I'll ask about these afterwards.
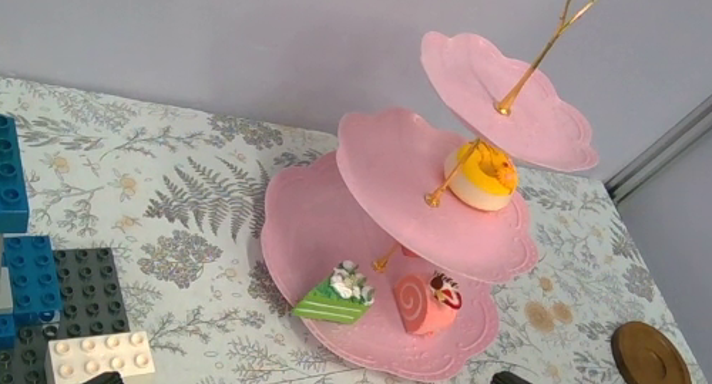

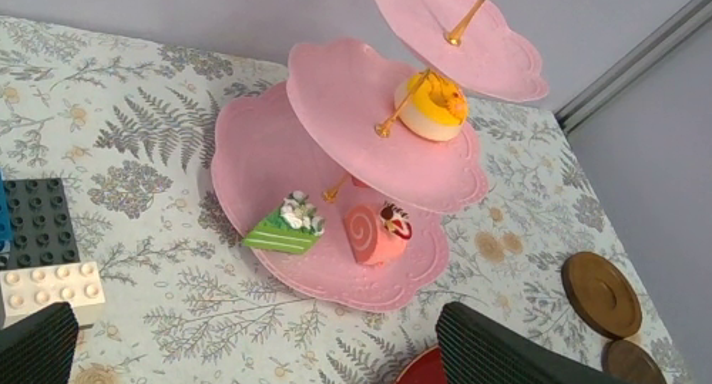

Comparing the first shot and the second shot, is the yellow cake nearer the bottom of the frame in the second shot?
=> no
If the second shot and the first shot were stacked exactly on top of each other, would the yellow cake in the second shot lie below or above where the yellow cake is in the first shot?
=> above
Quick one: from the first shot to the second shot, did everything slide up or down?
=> up
